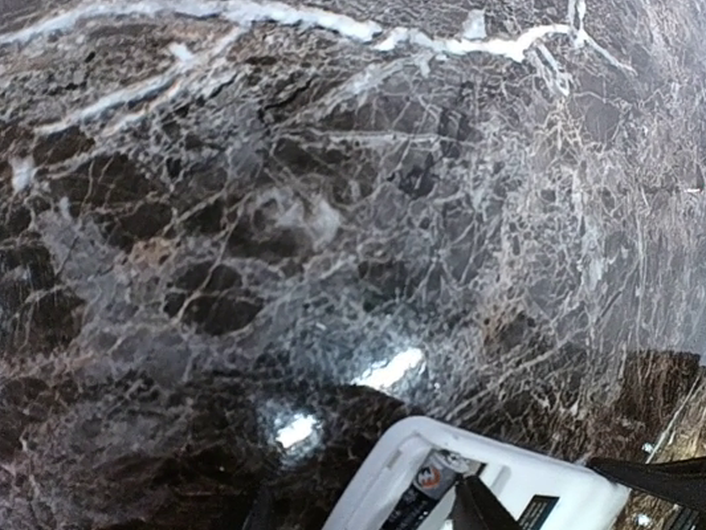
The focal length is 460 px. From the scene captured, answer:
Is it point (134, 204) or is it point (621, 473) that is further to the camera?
point (621, 473)

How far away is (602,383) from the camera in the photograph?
161 millimetres

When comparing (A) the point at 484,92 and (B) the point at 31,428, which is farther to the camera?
(A) the point at 484,92

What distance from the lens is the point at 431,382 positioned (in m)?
0.117

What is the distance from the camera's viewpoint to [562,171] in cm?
13.8

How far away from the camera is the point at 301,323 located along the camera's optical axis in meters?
0.098

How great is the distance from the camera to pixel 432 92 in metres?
0.111

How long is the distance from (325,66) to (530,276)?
8.6cm

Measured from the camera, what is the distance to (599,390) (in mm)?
160

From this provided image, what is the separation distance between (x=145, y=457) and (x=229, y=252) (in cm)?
4.8

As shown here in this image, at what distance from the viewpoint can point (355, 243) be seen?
4.06 inches

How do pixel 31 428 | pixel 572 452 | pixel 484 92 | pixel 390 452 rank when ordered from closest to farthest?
pixel 31 428, pixel 390 452, pixel 484 92, pixel 572 452

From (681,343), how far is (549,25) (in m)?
0.184

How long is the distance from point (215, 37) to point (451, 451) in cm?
10.5

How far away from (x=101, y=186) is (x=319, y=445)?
0.246ft

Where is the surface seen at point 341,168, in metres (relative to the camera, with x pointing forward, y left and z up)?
(0.100, 0.003, 0.021)

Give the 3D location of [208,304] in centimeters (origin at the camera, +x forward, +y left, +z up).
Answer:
(8.8, 2.9, -0.8)

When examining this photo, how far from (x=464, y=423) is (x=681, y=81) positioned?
22.3 centimetres

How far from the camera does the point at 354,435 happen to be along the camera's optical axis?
107mm

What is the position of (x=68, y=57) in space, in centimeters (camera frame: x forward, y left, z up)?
(7.0, 5.6, 4.0)

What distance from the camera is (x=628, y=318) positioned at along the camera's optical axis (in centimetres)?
16.7

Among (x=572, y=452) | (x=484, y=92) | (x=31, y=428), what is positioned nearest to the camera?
(x=31, y=428)

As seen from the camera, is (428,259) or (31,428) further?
(428,259)
